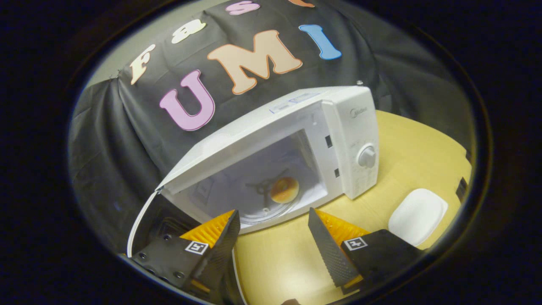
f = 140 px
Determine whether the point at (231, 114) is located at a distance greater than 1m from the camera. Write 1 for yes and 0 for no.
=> 0
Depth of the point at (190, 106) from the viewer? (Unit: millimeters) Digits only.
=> 526
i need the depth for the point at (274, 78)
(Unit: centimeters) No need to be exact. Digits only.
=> 50
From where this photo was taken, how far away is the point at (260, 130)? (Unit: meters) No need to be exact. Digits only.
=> 0.17
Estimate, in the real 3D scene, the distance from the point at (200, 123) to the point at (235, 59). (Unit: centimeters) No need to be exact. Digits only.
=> 39
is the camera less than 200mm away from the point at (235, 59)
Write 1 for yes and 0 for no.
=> 0
